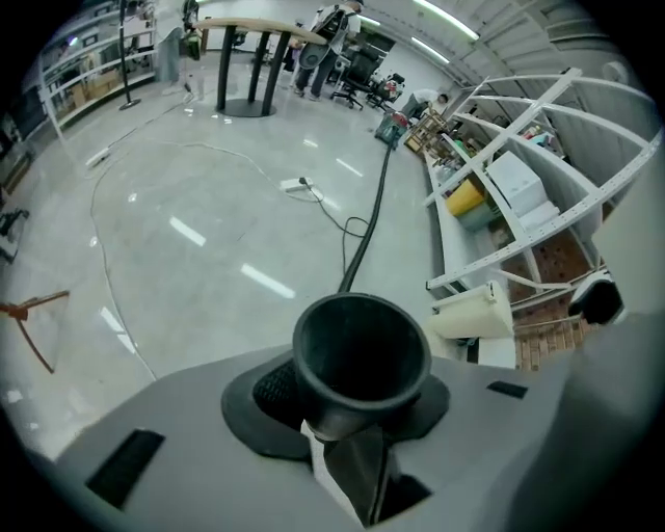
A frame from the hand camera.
Q1. Check the photo: how much farther is the spot at (350,185) than the spot at (345,214)? Give it in centimeters. A rough figure will do. Return JSON.
A1. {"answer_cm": 14}

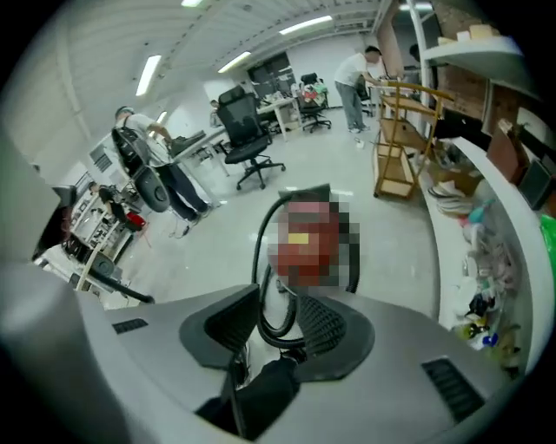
Q2. Check the photo: how much farther is the spot at (360,288) than the hose @ (281,330)? Give it in centimeters. A rough figure will do. Return JSON.
A2. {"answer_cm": 15}

